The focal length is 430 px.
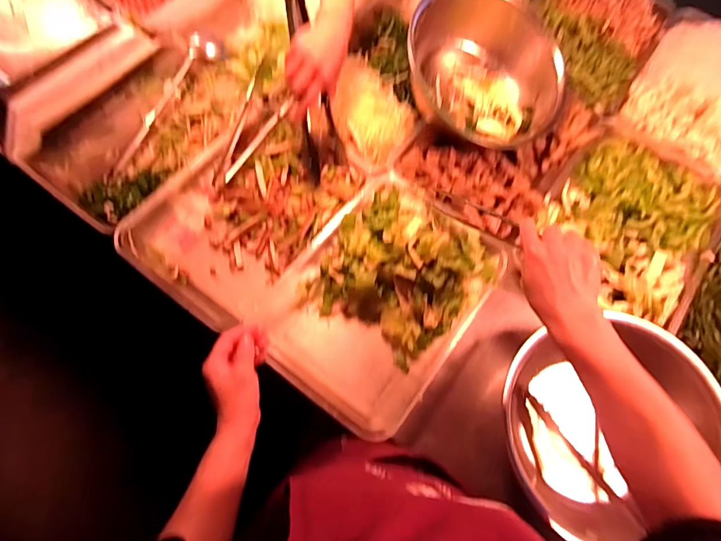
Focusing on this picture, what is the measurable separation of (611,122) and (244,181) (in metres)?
0.649

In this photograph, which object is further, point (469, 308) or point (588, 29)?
point (588, 29)

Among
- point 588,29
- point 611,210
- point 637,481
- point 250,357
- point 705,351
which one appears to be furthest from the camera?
point 588,29

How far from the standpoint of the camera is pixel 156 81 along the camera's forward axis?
844mm

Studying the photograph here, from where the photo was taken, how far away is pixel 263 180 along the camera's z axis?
0.718 metres

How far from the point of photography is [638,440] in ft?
1.214

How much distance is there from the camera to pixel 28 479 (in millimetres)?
1385

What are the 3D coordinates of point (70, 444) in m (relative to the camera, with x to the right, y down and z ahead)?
(-0.980, 0.589, 1.502)

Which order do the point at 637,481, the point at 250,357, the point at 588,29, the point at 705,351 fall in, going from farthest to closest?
the point at 588,29
the point at 705,351
the point at 250,357
the point at 637,481

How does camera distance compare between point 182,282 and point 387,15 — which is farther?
point 387,15

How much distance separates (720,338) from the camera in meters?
0.593

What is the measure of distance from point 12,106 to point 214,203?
34.3 cm

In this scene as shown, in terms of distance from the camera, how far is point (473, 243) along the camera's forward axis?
0.621 meters

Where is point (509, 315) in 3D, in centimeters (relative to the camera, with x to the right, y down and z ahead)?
(24.2, 7.3, 68.2)

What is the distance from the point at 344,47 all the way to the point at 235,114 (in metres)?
0.235

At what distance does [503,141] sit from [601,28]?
322mm

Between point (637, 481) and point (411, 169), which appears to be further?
point (411, 169)

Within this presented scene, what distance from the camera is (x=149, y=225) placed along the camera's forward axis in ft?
2.367

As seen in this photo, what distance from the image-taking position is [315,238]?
0.676m

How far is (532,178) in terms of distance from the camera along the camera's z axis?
0.754 m

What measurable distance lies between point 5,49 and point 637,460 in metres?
1.048

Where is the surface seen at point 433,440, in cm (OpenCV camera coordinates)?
(10.6, 24.5, 61.0)

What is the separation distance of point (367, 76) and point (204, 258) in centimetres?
44.0
